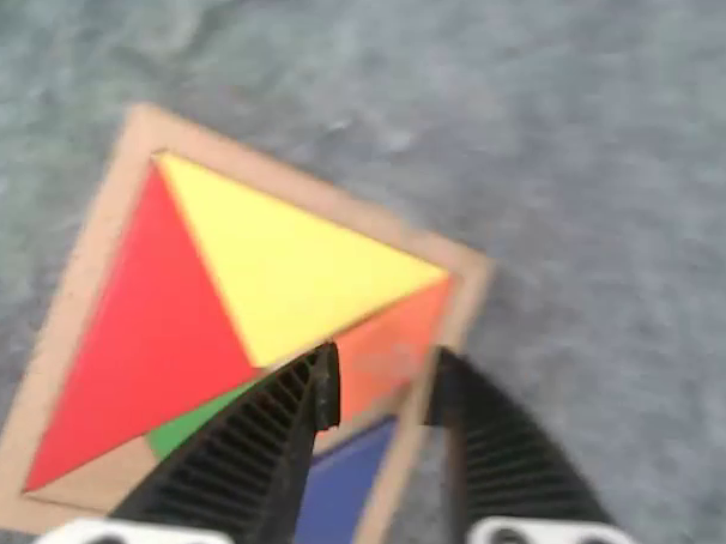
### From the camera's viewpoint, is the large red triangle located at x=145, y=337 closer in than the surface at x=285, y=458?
no

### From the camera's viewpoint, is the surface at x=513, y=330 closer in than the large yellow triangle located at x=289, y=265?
no

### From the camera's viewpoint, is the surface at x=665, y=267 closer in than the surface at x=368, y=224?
no

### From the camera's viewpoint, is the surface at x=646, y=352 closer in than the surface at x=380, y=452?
no

